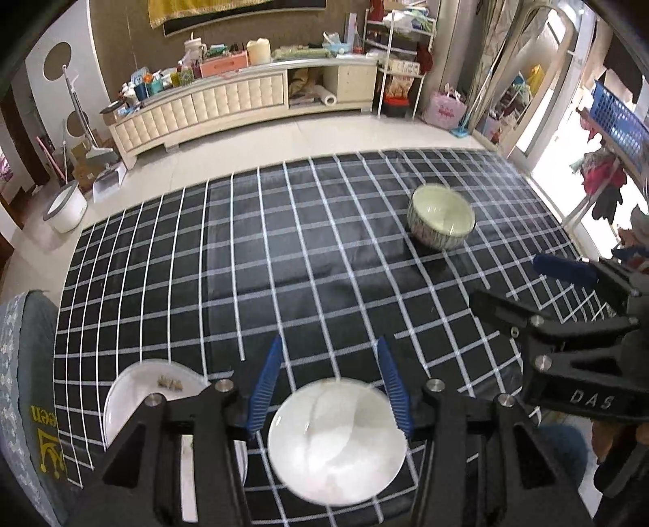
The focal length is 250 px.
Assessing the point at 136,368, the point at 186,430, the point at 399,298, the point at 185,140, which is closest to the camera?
the point at 186,430

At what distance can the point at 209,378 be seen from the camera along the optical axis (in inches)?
9.83

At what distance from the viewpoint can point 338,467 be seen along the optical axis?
0.637 ft

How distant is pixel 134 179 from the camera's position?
1.114m

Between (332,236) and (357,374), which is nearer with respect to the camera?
(357,374)

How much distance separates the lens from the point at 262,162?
1.151m

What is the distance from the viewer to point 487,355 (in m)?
0.273

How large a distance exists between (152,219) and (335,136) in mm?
1209

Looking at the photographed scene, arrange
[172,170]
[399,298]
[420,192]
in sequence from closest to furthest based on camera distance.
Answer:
[399,298] < [420,192] < [172,170]

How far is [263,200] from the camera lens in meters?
0.394

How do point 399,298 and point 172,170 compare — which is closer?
point 399,298

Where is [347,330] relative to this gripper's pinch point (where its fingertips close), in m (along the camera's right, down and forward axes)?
(0.023, 0.034, 0.159)

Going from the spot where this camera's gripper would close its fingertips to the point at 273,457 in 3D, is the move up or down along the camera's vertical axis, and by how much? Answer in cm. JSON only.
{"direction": "down", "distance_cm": 12.9}

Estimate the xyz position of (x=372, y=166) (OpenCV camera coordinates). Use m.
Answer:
(0.088, -0.209, 0.452)

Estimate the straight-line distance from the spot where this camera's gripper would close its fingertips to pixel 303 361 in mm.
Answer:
156

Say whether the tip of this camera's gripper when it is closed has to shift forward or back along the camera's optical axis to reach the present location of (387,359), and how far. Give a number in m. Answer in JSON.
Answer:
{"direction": "back", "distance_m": 0.030}

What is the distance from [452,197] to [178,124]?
1558 millimetres

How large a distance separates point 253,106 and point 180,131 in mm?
482

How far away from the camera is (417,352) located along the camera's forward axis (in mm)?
277

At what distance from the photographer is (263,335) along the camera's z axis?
0.282 meters

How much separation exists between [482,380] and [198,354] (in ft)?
1.185

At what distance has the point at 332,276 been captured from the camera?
0.326 meters

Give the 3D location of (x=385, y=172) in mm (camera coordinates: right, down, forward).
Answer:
(110, -194, 445)

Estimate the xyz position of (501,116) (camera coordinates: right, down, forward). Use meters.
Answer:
(1.624, -1.466, 1.544)

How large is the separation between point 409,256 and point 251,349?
248mm

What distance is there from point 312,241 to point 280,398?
0.216m

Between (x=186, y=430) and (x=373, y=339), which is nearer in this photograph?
(x=186, y=430)
